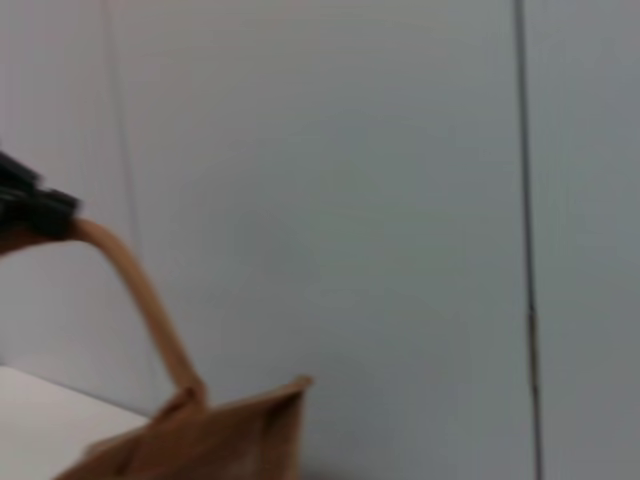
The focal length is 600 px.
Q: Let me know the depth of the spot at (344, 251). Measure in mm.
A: Around 416 millimetres
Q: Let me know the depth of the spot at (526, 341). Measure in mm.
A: Around 348 millimetres
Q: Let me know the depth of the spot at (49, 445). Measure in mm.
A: Around 566 millimetres
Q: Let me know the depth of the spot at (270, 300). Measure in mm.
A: Around 473 millimetres
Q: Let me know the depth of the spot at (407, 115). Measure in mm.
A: Around 362 millimetres
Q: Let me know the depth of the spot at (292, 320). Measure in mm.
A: Around 461 millimetres
